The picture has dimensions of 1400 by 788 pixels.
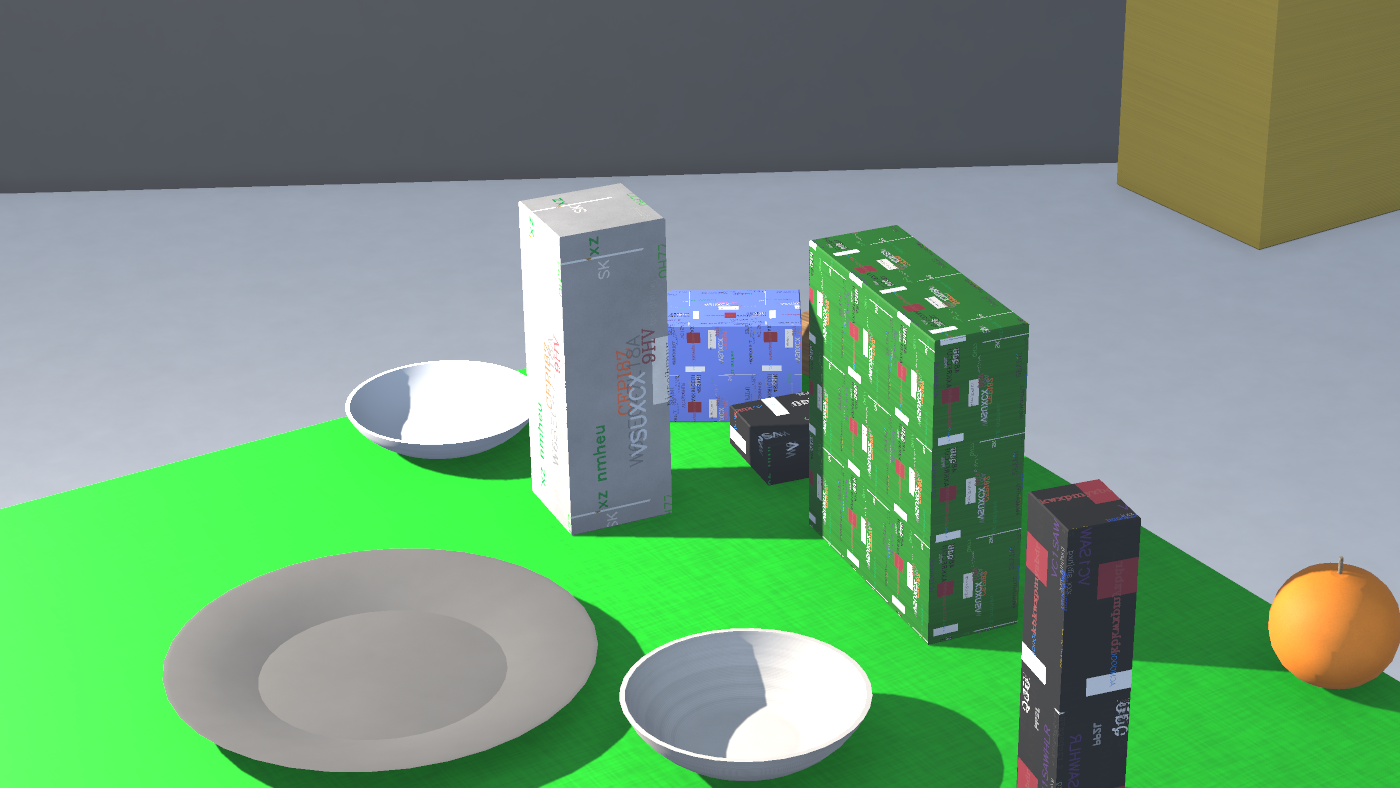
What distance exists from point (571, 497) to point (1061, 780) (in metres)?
0.435

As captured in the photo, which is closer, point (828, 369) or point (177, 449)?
point (828, 369)

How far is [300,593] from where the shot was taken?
64.98 inches

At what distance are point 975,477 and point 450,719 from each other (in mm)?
330

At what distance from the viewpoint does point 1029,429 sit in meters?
3.869

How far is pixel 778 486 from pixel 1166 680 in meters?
0.330

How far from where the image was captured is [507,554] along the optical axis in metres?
1.716

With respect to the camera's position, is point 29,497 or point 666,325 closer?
point 666,325

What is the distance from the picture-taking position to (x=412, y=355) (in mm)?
4132

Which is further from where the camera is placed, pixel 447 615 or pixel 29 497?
pixel 29 497

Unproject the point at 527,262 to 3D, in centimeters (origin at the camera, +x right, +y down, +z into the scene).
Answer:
(-10.8, -8.3, 171.1)

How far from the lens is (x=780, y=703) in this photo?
1.541 metres

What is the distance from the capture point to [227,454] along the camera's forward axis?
184.9 cm

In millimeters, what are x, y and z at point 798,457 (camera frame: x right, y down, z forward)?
(65, 42, 1793)

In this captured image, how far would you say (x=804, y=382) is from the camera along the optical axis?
193.8cm

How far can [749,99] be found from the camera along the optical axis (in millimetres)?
4750

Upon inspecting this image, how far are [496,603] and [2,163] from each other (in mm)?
3341
